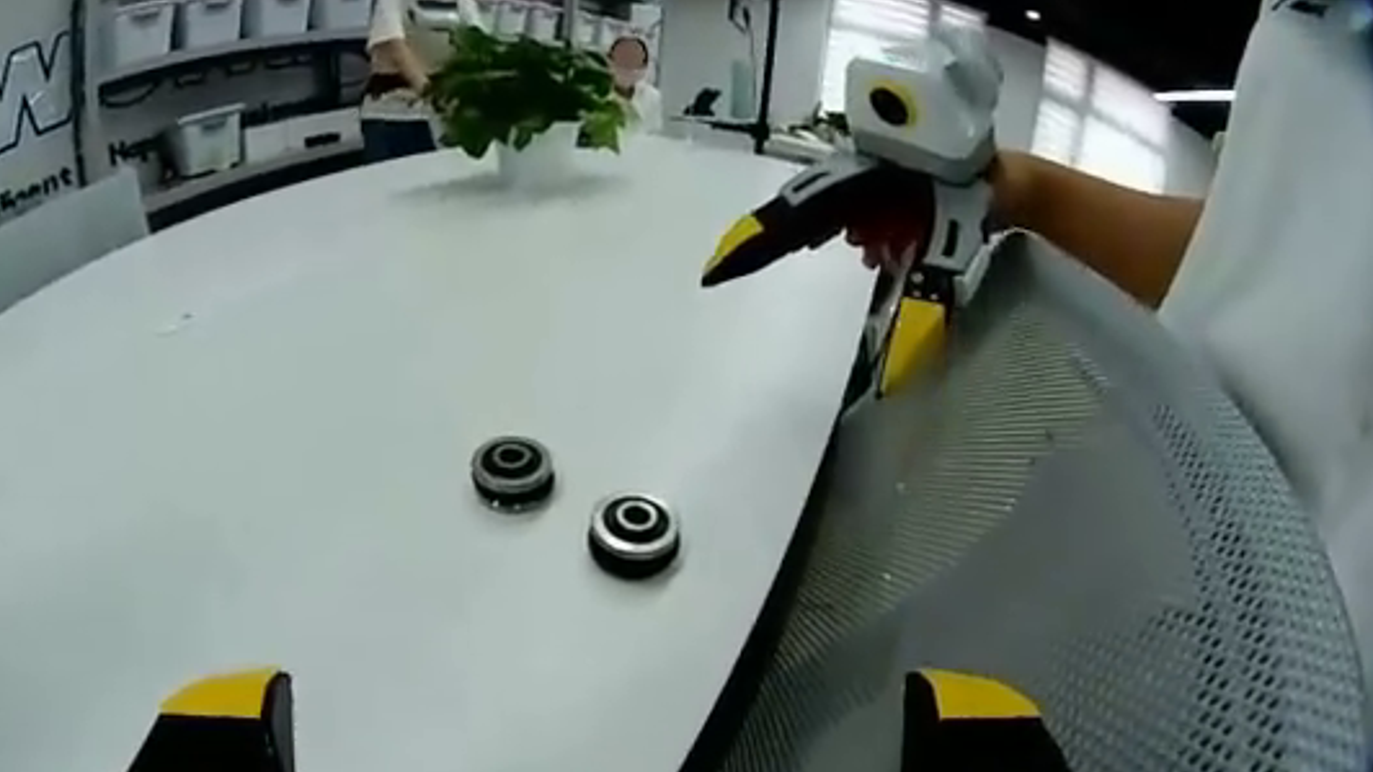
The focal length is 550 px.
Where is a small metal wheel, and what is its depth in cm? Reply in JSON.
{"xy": [636, 525], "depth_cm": 25.1}
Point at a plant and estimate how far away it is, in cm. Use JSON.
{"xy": [504, 86], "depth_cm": 75.2}
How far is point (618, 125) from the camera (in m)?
0.82
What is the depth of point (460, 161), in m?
1.17
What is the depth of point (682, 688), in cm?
20.3
